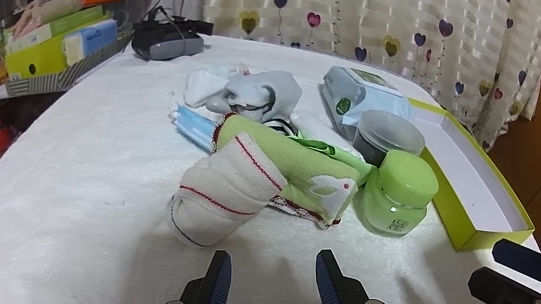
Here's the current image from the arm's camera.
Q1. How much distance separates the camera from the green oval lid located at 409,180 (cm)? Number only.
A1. 17.1

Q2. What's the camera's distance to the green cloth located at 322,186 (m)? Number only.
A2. 0.175

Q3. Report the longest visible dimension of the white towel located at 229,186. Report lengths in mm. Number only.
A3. 70

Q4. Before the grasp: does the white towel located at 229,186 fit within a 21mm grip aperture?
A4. No.

